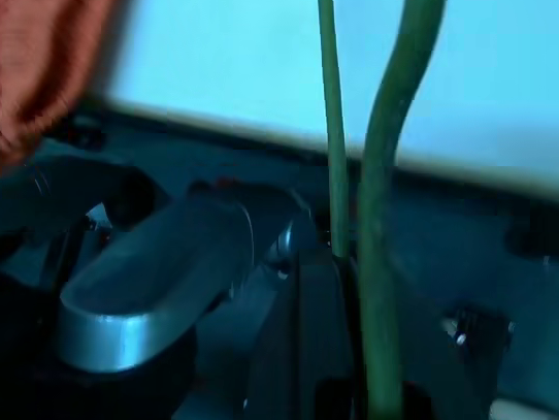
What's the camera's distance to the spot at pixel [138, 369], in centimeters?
26.9cm
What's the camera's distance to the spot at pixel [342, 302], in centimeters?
7.2cm
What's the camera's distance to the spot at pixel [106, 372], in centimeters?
26.1cm
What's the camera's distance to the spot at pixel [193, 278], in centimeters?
30.5cm
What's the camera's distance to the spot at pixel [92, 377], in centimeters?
26.1cm
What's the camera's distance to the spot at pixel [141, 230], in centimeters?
33.8cm
